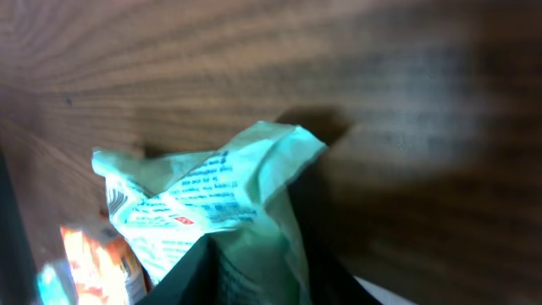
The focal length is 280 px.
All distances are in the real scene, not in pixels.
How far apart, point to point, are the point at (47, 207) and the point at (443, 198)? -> 35.7 cm
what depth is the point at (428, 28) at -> 6.6 cm
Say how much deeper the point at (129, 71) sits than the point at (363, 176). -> 5.7 cm
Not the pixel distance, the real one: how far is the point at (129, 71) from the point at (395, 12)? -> 12.6 cm
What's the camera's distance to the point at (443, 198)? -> 7.3 cm
